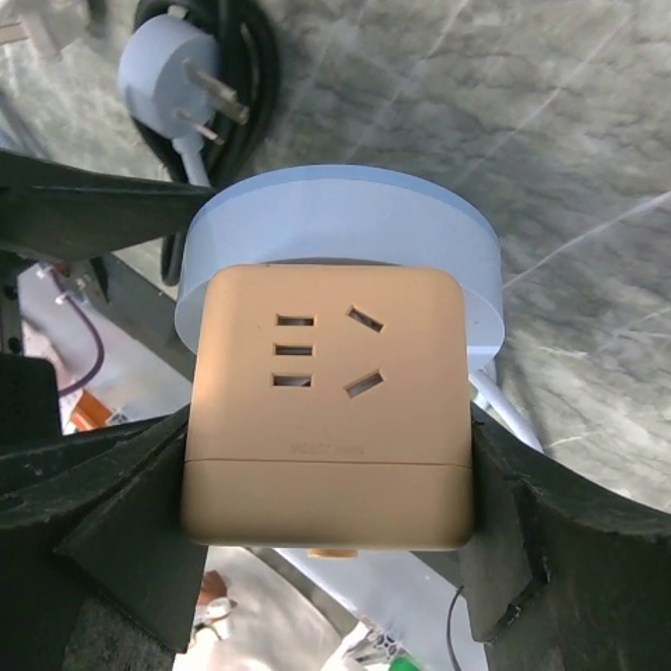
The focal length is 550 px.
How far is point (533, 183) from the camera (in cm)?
17.0
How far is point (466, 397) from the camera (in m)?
0.109
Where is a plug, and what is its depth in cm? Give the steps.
Position in the image: (330, 425)
Edge pixels: (326, 546), (331, 265)
Size in the image = √((331 - 326)² + (546 - 265)²) = 281 px
True size ≈ 5.5 cm
Depth = focal length × true size / size in the image = 550 × 5.5 / 281 = 10.8 cm
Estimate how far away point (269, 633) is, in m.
1.009
